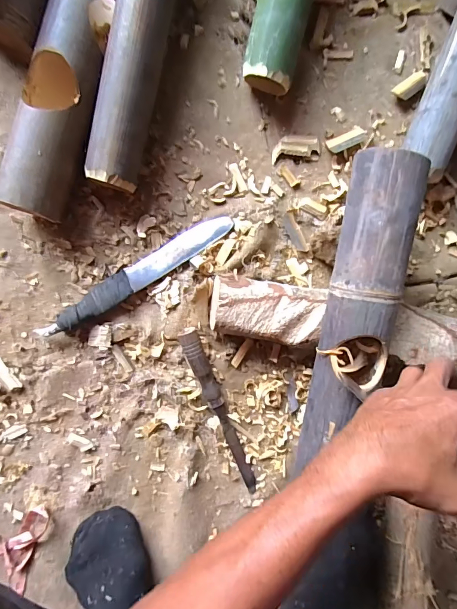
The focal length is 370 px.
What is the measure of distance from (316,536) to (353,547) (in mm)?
210

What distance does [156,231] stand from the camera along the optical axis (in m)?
0.490

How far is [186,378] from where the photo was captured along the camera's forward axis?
50.4cm

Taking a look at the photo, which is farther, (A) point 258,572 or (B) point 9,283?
(B) point 9,283

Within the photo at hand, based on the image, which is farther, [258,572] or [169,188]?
[169,188]

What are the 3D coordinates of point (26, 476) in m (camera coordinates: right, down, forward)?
(-0.268, 0.227, 0.495)

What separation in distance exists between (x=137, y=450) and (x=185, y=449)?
0.215 feet

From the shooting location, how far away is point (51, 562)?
0.497 meters

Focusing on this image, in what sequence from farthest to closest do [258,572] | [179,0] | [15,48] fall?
[179,0] → [15,48] → [258,572]

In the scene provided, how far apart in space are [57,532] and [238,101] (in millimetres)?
618

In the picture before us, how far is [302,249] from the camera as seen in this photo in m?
0.503

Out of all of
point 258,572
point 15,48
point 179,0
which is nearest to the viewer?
point 258,572

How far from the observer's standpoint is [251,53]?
0.438 metres

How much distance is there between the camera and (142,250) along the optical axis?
49.2 centimetres

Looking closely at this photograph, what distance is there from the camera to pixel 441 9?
49.7 centimetres

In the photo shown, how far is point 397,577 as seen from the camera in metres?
0.481

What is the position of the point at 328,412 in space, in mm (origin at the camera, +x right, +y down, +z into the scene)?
(111, 121, 419)

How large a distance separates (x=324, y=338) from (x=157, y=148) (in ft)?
1.044

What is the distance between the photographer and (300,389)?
51.4cm

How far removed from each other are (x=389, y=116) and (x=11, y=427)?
25.73 inches

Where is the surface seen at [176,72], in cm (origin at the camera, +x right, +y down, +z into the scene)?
(-6.6, -29.5, 47.6)

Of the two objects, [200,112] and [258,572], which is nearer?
[258,572]

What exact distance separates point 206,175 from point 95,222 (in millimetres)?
155
